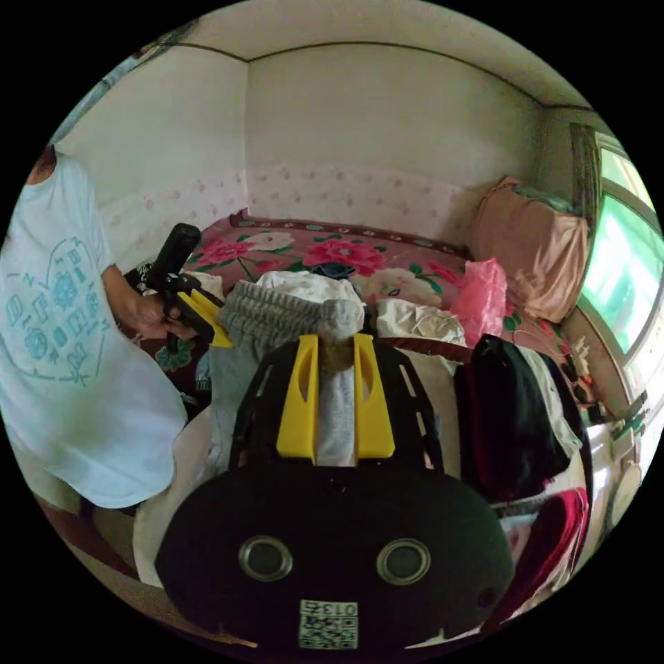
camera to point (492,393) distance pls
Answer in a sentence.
From the lens, point (492,393) is about 39 centimeters away.
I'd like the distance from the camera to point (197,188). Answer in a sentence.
From the lens, point (197,188) is about 130 centimeters away.
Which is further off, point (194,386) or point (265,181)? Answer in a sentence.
Depth comparison of point (194,386) and point (265,181): the farther is point (265,181).
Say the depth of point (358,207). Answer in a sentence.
Point (358,207) is at a depth of 187 centimeters.
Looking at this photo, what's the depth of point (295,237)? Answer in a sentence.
The z-distance from the camera to point (295,237) is 166 centimeters.
